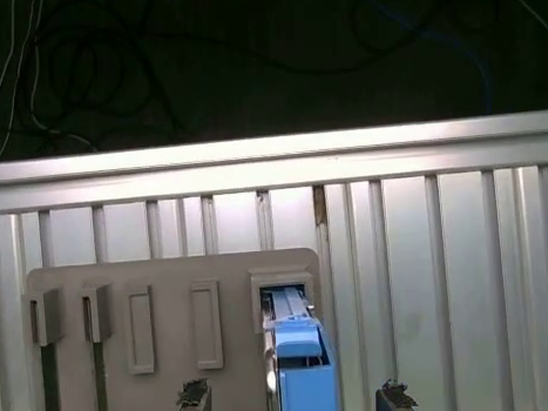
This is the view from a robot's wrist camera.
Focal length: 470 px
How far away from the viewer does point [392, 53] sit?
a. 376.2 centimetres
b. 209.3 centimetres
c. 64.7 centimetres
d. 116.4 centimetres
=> d
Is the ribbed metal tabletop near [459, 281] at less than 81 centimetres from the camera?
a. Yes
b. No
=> a
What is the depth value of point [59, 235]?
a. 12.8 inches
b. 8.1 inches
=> a
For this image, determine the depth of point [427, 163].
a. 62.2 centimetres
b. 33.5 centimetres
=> b
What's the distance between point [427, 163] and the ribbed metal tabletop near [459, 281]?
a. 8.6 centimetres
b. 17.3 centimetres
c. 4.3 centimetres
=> a
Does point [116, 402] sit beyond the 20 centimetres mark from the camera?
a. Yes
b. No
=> a
